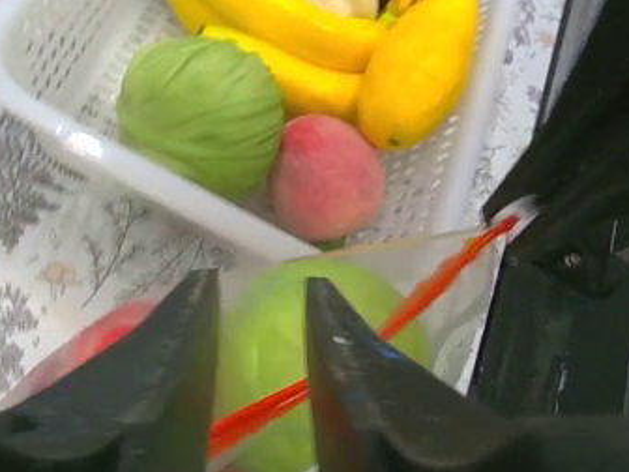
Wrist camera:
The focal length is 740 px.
the point at (287, 55) camera range:
46.2cm
farther-by the point at (40, 88) vs the point at (626, 60):
21.4cm
measured depth of the point at (590, 373):
55.2cm
range to the point at (221, 220):
34.9cm
d(the point at (287, 55), the point at (40, 88)):
15.3cm
